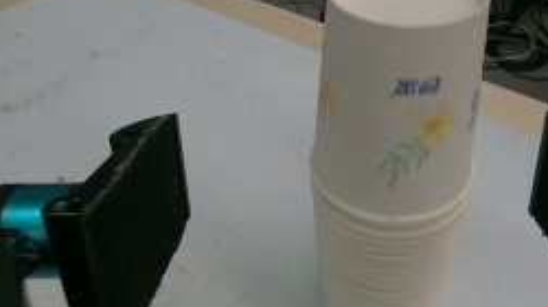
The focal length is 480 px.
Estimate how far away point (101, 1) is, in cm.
55.0
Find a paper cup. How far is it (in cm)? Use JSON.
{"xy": [402, 75], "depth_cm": 14.9}
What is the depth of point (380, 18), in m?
0.15
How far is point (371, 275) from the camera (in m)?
0.22
